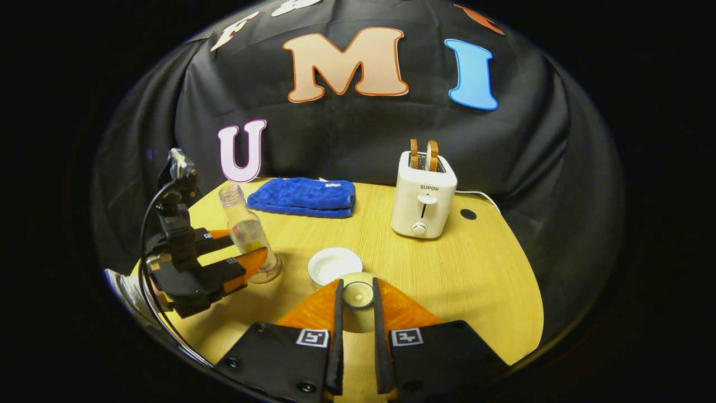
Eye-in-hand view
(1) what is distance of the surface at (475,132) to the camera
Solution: 42.8cm
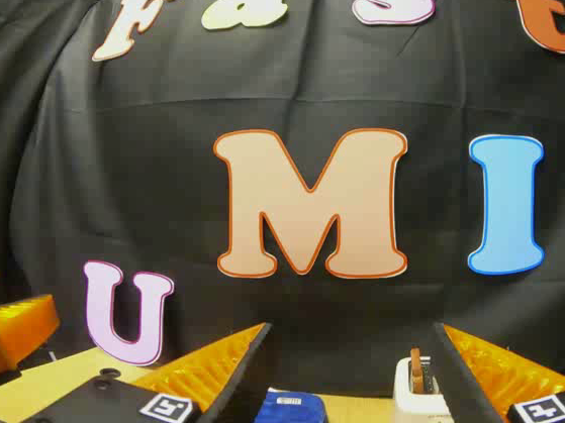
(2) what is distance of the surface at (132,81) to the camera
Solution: 67.3cm
